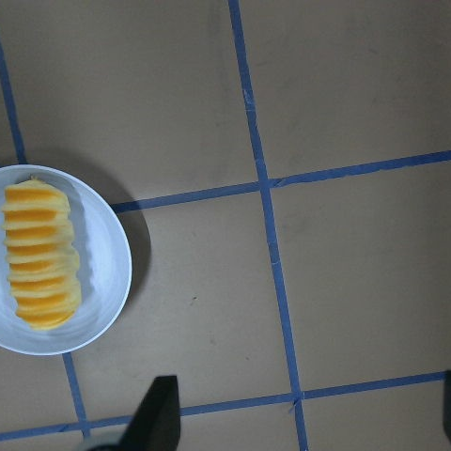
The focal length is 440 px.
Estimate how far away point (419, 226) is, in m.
0.463
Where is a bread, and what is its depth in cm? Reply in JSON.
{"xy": [43, 258], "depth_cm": 42.8}
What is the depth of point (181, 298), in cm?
47.8
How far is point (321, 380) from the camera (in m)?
0.489
